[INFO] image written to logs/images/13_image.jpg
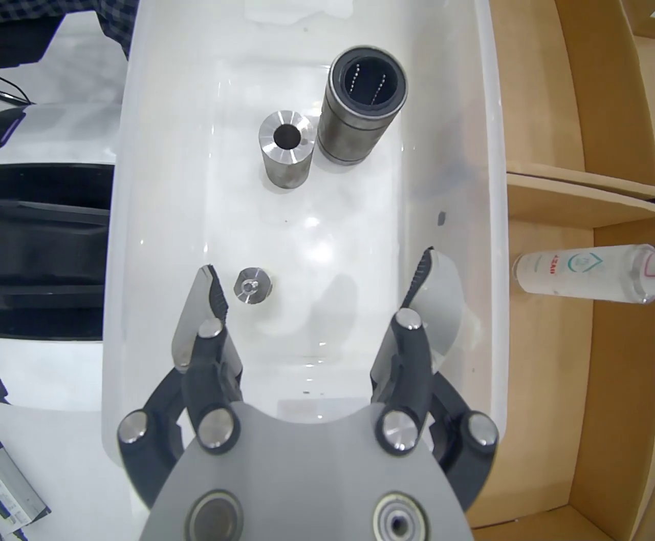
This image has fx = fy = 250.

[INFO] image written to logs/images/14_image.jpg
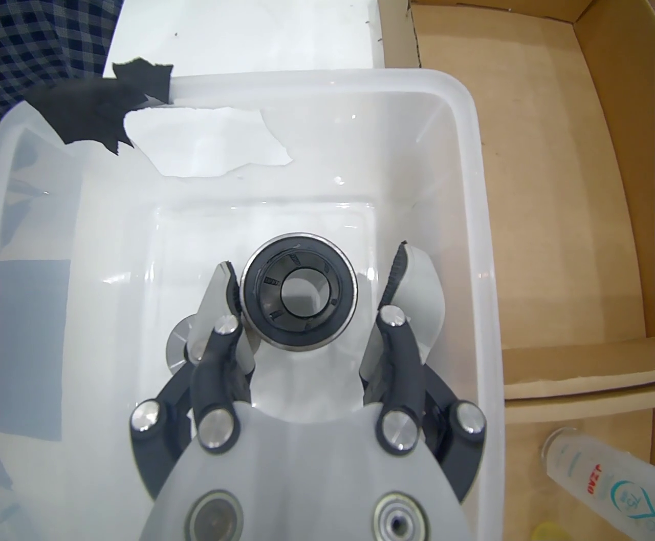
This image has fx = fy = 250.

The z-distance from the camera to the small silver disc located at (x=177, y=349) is 4.9 in.
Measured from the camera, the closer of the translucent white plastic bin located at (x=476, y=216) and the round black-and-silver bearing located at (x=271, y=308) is the translucent white plastic bin.
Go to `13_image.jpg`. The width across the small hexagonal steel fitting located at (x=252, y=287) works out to 0.9 in.
